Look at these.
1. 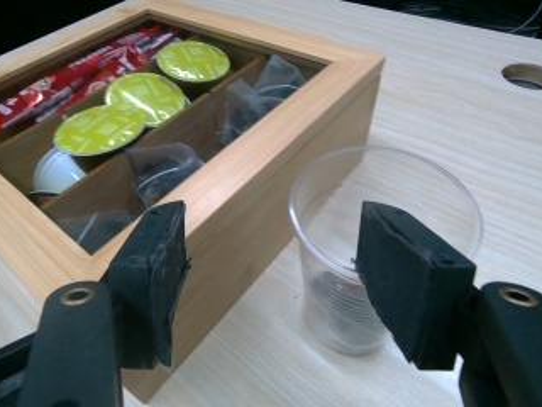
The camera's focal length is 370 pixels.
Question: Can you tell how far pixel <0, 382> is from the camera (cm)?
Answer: 5.9

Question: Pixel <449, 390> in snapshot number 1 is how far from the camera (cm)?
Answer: 18.8

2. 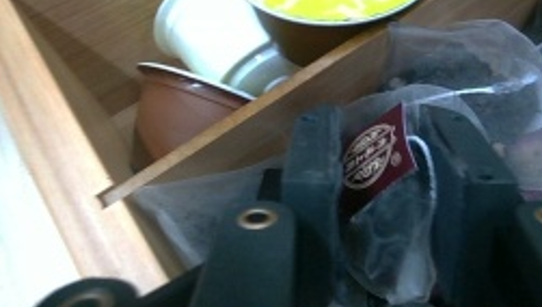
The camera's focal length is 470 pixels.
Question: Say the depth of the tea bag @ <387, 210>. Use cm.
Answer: 8.0

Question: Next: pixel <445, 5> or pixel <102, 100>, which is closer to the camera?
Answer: pixel <445, 5>

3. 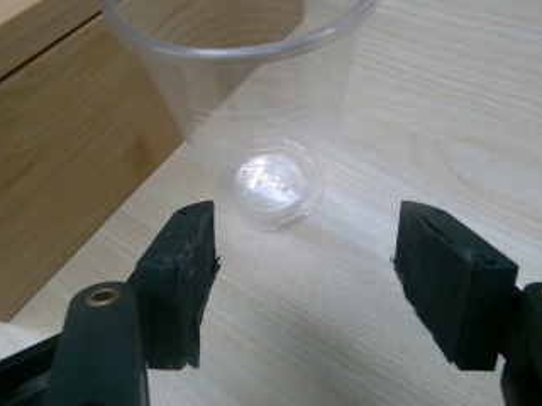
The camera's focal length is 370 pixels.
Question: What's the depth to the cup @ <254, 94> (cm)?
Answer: 8.2

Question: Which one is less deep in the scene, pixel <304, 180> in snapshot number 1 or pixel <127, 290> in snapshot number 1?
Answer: pixel <127, 290> in snapshot number 1

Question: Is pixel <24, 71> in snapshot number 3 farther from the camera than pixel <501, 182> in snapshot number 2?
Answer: yes

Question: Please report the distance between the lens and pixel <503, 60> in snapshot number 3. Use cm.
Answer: 20.7

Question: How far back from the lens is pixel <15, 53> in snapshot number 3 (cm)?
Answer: 10.4

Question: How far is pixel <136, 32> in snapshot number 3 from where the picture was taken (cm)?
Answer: 7.8

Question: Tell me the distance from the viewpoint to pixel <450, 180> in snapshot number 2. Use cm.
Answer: 7.1

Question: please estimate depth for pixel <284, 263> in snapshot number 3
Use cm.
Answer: 15.0

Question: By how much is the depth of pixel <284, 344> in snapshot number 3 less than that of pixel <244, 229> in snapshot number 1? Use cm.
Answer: 5.2

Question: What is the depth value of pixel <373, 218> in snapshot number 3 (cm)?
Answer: 15.8

